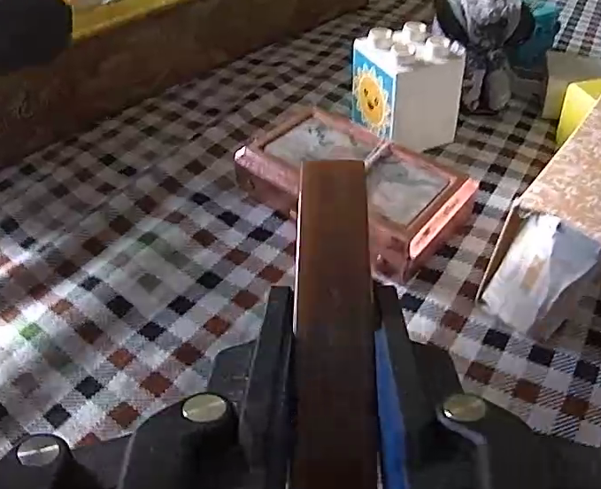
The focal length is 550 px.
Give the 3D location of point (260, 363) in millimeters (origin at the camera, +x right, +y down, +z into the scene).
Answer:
(-7, 21, 93)

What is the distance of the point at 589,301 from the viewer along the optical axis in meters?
0.149

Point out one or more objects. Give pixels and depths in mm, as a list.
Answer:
- brown flat bar (329,351): 103 mm

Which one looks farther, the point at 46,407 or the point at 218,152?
the point at 218,152

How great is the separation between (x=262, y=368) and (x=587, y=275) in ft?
0.265

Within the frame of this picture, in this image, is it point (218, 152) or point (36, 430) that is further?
point (218, 152)

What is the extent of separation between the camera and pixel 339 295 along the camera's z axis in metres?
0.110

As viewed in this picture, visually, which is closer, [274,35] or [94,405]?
[94,405]

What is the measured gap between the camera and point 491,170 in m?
0.197

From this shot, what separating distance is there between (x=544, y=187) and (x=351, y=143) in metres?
0.077

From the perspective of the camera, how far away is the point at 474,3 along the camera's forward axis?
8.11 inches

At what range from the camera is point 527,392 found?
0.429ft

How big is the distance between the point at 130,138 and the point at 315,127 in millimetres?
83

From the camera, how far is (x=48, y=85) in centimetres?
20.5

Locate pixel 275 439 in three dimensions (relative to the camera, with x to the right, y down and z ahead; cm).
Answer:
(-0.4, 2.9, 7.8)

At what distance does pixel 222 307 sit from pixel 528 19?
0.172 meters

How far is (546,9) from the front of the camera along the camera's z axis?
0.795 ft

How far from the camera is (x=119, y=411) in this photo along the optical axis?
133 mm
